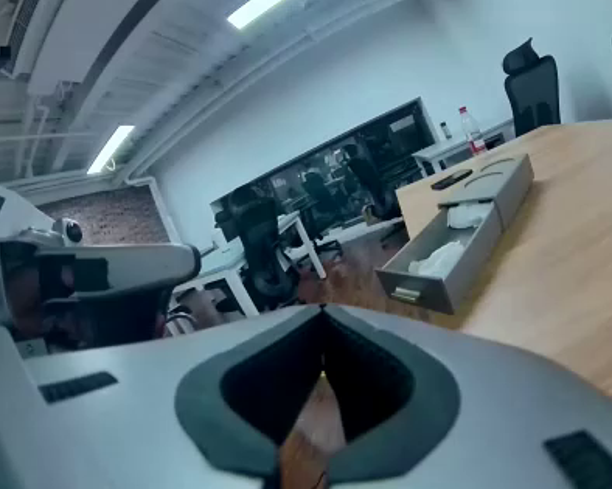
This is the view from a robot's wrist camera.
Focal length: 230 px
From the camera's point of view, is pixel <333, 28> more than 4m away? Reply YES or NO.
NO
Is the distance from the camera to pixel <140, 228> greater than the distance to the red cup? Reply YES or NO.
No red cup in view, so I can't say.
